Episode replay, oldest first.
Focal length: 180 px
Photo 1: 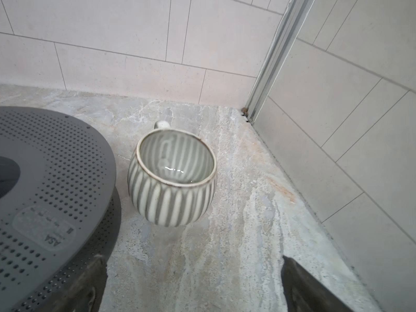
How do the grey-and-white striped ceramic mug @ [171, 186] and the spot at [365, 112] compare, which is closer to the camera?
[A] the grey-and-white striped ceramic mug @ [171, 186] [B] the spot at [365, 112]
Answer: A
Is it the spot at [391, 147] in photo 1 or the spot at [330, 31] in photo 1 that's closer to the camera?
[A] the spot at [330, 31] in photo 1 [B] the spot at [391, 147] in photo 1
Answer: B
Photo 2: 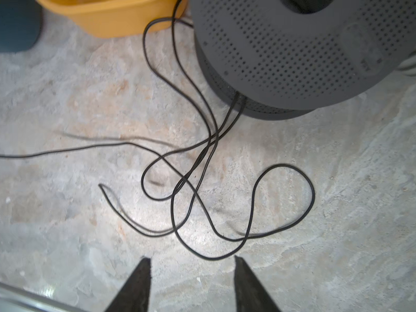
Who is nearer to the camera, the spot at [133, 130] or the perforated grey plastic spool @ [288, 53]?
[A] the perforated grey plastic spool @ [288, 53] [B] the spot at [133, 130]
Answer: A
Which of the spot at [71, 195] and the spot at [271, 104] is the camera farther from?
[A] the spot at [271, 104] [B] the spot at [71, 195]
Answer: B
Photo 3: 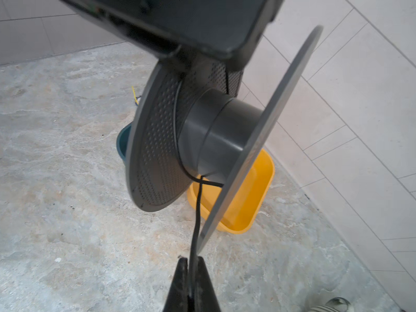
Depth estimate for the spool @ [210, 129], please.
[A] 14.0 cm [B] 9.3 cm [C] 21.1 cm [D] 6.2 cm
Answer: A
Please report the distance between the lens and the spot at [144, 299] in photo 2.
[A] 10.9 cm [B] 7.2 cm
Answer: B
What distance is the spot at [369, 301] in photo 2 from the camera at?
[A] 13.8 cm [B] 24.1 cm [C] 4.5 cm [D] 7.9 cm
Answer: B
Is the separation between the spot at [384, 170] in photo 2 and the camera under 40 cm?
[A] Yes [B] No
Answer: A
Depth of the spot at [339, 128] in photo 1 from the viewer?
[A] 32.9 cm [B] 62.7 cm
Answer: A
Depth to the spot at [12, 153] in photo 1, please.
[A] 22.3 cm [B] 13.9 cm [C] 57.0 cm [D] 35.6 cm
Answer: B
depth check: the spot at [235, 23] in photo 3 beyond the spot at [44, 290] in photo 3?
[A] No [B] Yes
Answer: A
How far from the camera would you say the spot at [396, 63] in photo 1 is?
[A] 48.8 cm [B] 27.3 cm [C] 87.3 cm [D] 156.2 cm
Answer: B
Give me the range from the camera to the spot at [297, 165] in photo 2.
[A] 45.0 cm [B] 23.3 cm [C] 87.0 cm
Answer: B
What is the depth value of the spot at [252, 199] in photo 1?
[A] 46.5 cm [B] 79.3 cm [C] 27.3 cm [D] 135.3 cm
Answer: C
